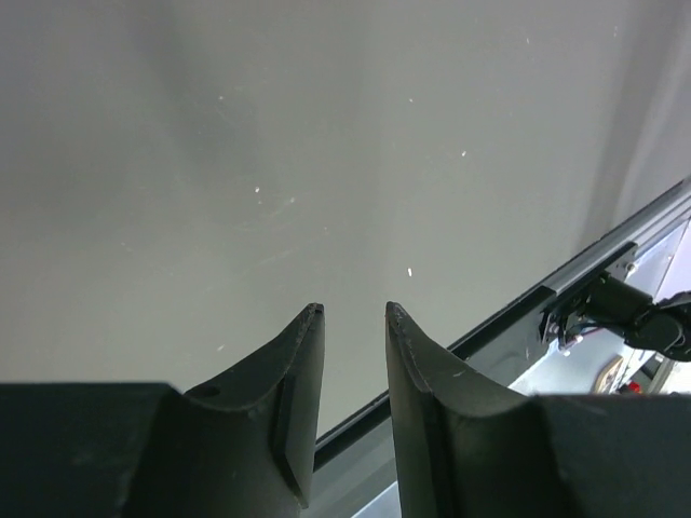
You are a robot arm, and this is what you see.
From this vantage point, how far off is the point at <439, 258>?
[a] 16.7 centimetres [b] 121.3 centimetres [c] 62.6 centimetres [d] 32.3 centimetres

d

How far back from the lens is the point at <404, 345>?
[a] 2.2 centimetres [b] 1.0 centimetres [c] 10.4 centimetres [d] 4.8 centimetres

c

Depth to the point at <553, 246>, please.
[a] 85.2 centimetres [b] 43.8 centimetres

b

Can you measure the point at <404, 345> to the point at <572, 55>?
[a] 30.1 centimetres [b] 14.9 centimetres [c] 7.4 centimetres [d] 60.7 centimetres

a

What is the range offset of the point at <572, 55> behind the point at <327, 179>?
[a] 7.8 centimetres [b] 15.1 centimetres

a

